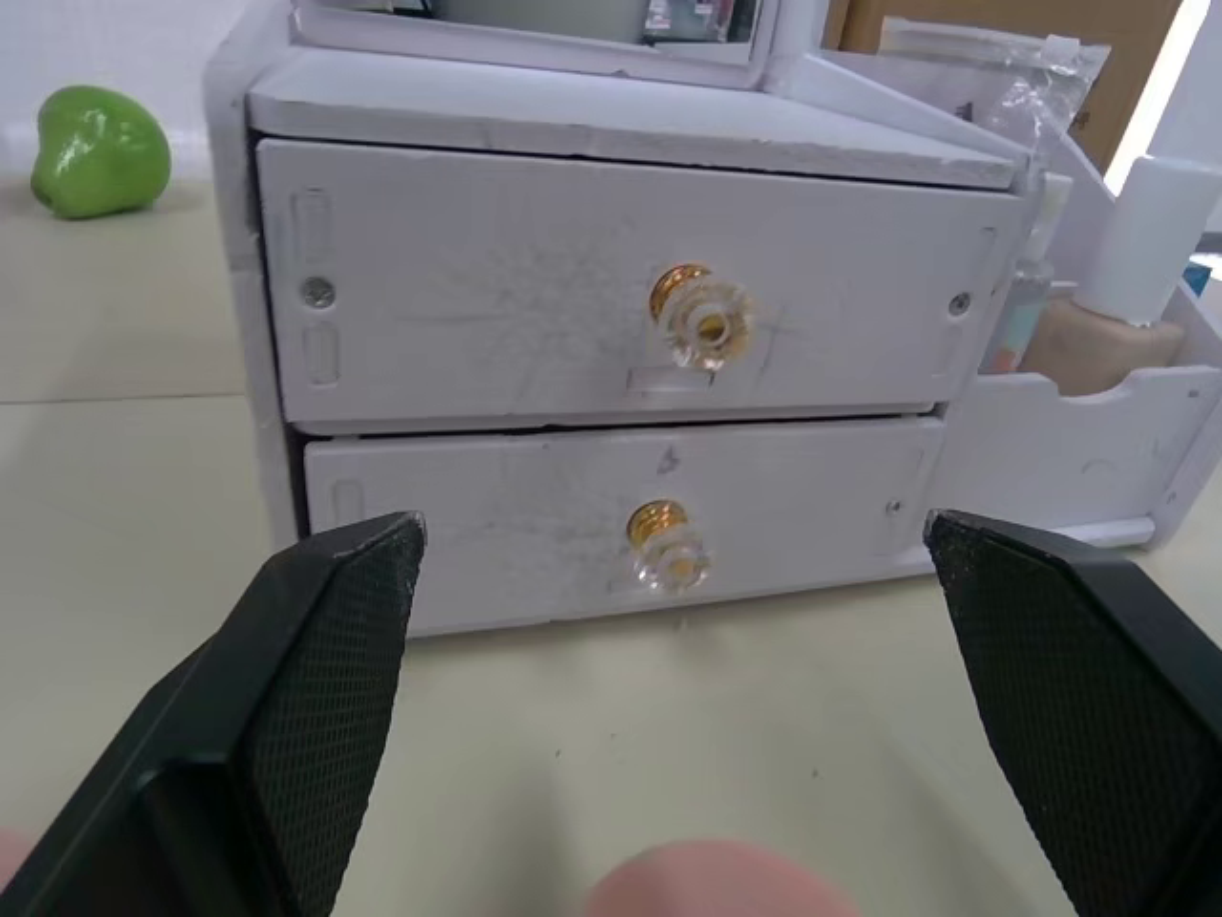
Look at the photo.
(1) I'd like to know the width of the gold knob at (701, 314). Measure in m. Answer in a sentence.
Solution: It measures about 0.017 meters.
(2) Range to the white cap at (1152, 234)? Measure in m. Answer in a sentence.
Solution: The white cap at (1152, 234) sits about 0.216 meters away.
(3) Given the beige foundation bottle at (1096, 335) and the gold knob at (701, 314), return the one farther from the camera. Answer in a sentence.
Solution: The beige foundation bottle is farther.
